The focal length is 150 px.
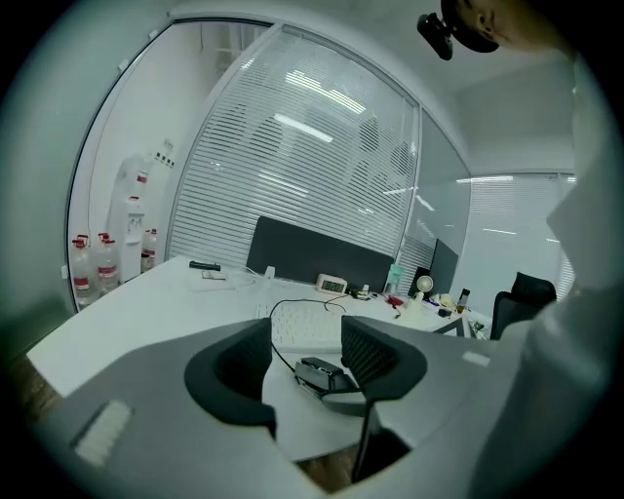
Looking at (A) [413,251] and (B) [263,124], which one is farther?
(A) [413,251]

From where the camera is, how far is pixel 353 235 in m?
0.779

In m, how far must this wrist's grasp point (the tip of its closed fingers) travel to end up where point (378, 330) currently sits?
0.054

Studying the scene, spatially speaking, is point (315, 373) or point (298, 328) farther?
point (298, 328)

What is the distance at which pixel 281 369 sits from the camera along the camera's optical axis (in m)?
0.213

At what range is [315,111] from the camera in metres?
0.605

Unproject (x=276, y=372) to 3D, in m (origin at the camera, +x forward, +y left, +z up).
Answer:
(0.204, 0.056, -0.213)

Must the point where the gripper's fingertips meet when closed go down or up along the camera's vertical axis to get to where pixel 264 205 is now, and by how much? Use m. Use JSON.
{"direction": "up", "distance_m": 0.240}

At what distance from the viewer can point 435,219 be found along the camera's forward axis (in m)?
1.009

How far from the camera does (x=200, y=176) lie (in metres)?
0.498

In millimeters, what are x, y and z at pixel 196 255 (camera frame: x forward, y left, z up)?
(542, 484, -33)

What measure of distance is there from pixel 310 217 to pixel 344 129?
0.550m

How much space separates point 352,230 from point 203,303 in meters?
0.720

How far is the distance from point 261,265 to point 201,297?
0.949ft

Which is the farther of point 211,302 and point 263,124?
point 263,124

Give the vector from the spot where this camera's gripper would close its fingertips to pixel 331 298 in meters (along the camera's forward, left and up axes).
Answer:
(0.500, -0.086, -0.165)

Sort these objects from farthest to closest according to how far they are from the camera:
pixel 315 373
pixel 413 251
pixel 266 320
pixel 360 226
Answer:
pixel 413 251, pixel 360 226, pixel 315 373, pixel 266 320

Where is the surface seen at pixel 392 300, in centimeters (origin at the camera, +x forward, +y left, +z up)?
(75.5, -47.9, -30.3)

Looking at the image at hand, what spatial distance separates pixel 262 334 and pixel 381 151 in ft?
3.492

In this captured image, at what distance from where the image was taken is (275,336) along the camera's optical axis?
27.3 centimetres

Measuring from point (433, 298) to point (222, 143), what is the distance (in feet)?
5.514

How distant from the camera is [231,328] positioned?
6.6 centimetres

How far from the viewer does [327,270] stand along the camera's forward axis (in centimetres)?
69.8

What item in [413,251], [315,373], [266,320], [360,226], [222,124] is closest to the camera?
[266,320]

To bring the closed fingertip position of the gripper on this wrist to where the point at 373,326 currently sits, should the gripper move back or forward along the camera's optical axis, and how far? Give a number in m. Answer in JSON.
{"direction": "back", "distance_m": 0.040}

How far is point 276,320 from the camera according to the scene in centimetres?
33.6

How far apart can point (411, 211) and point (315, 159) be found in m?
0.716
